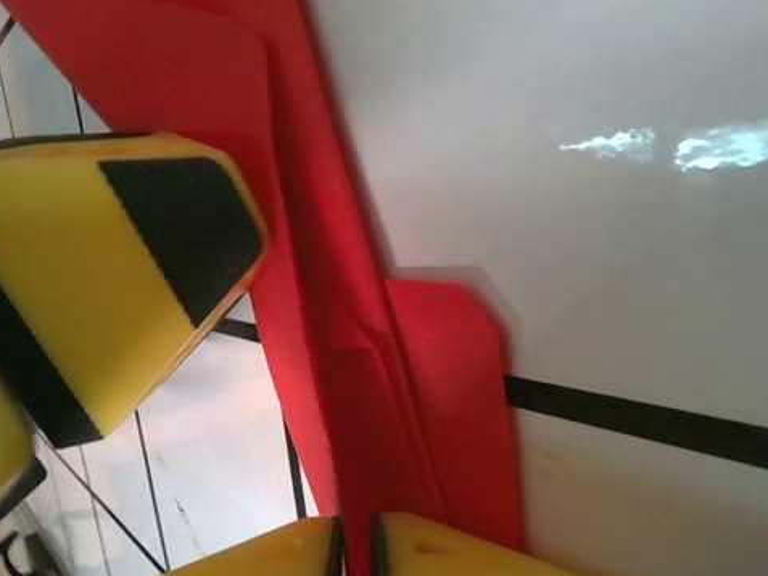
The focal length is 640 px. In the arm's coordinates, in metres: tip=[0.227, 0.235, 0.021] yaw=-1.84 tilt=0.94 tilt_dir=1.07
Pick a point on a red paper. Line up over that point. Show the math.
Red paper: pixel (171, 20)
Where the gripper would land: (375, 538)
Error right in the image ≈ -0.041 m
Error up in the image ≈ 0.076 m
Image right, in the arm's axes = (cos(yaw), sin(yaw)) = (cos(-1.84), sin(-1.84)) = (-0.266, -0.964)
Image up, in the arm's axes = (-sin(yaw), cos(yaw)) = (0.964, -0.266)
Move = error right × image right + error up × image up = -0.041 × (-0.266, -0.964) + 0.076 × (0.964, -0.266) = (0.084, 0.019) m
New position = tip + move = (0.227, 0.235) + (0.084, 0.019) = (0.311, 0.254) m
Length of the move = √(0.084² + 0.019²) = 0.086 m
Lined up before moving (within 0.02 m)? 0.086 ≥ 0.02, so no
